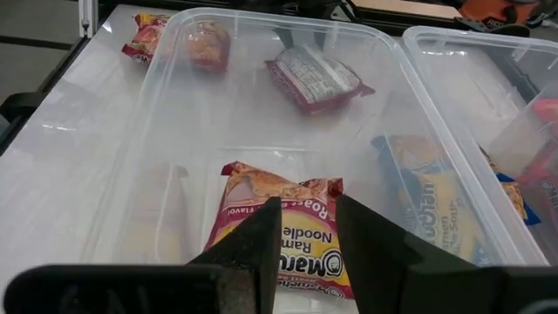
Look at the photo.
> Give me the depth of point (199, 262). Measure in mm.
58 mm
> Next: point (505, 64) or point (260, 274), which is closer to the camera?
point (260, 274)
> Tell me the depth offset from point (248, 241) to point (105, 101). Measure in mm.
281 mm
> In this picture, how far from the camera is point (187, 204) (mm)?
280 mm
> Tell me the distance between the camera and point (198, 243). Measure in mm.
257 mm
> Point (105, 101) and point (199, 262): distance (mm)?
365 mm
